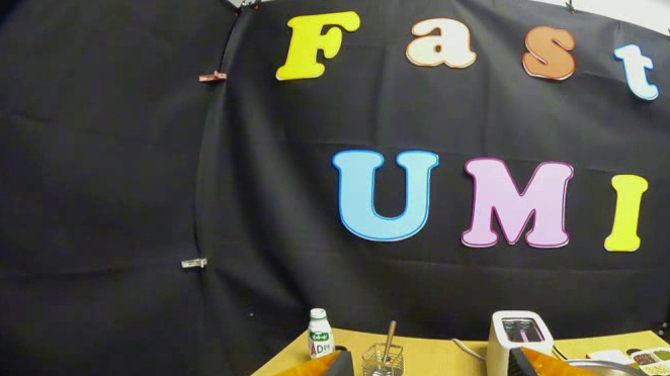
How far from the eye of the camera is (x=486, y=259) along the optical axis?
870 mm

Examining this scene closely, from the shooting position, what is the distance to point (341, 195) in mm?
1004

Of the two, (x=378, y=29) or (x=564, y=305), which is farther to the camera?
(x=378, y=29)

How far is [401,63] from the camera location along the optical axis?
103.5cm

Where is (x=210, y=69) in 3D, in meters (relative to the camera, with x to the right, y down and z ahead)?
(-0.541, -0.535, 1.177)

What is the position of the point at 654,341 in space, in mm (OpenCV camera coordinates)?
(873, 514, 479)

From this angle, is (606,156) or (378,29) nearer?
(606,156)

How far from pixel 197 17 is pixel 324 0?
535 millimetres

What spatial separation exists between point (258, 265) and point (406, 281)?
1.592ft

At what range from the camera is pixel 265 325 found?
3.268 ft

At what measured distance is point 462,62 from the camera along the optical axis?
976 mm

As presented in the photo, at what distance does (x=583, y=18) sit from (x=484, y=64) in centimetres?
58.3

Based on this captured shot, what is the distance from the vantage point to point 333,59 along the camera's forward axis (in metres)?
1.100

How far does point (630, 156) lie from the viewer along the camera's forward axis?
0.757 meters

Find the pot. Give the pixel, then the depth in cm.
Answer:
[623,374], 30.7 cm

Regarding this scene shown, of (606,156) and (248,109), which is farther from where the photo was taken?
(248,109)

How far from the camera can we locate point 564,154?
33.00 inches

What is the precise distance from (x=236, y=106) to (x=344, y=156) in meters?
0.493
